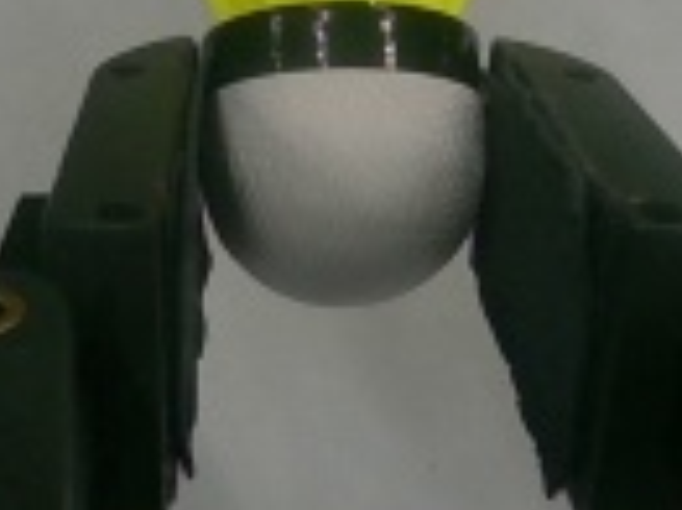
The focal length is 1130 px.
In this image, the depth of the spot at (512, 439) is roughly 15.7 centimeters.
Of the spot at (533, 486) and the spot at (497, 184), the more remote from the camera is the spot at (533, 486).
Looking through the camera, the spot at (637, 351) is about 7.6 centimeters away.
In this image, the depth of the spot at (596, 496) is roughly 8.0 centimeters.
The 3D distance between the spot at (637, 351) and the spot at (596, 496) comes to 1.1 centimeters.
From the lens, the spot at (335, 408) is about 15.6 centimeters away.
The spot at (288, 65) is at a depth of 8.9 centimeters.
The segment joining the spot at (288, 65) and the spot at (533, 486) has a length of 8.4 centimeters.
